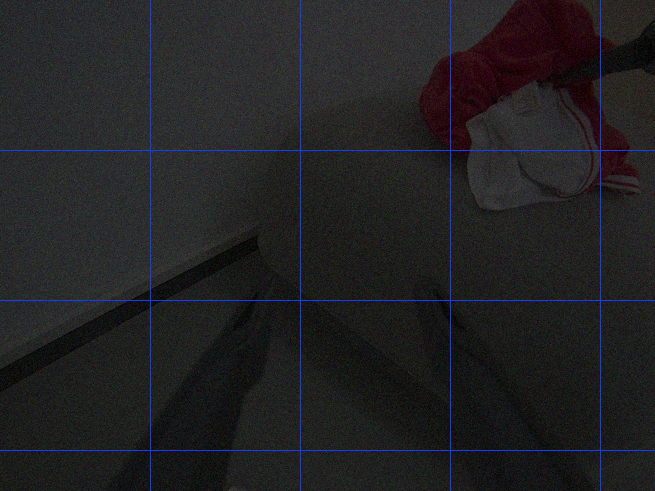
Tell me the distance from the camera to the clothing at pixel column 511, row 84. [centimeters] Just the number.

34.7

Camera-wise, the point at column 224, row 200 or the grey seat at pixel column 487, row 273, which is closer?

grey seat at pixel column 487, row 273

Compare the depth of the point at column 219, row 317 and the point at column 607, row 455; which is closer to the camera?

point at column 607, row 455

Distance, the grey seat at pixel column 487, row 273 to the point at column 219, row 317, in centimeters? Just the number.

43.5

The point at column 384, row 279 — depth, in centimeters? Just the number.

39.2

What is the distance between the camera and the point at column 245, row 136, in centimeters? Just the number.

55.0

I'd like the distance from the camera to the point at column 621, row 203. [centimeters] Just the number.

35.9

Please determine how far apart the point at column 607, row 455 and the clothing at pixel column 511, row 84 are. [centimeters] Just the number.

40.4

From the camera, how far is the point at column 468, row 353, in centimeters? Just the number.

7.5

